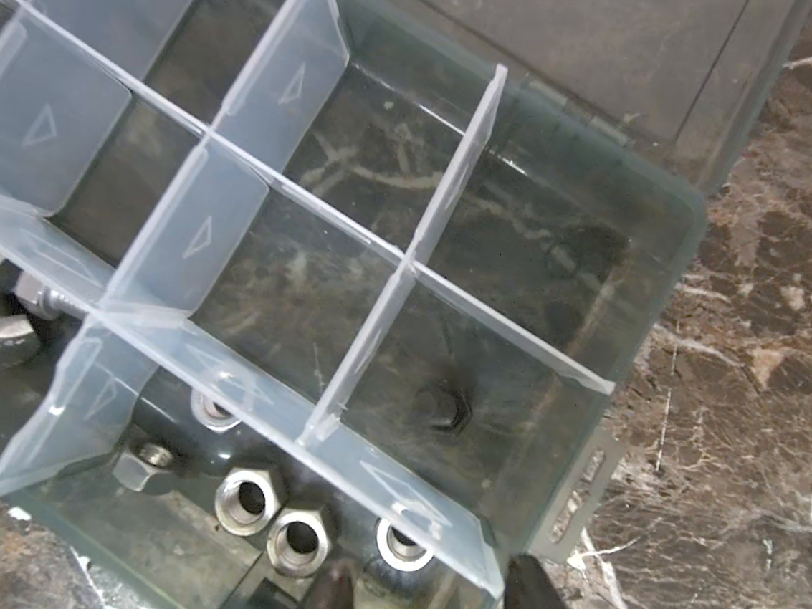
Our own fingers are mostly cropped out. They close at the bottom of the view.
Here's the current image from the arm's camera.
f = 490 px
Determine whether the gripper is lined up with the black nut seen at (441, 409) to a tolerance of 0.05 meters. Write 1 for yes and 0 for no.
1

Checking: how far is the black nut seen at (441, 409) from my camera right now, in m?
Approximately 0.200 meters.

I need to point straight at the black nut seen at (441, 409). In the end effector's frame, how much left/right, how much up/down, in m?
Right by 0.007 meters; down by 0.037 meters.

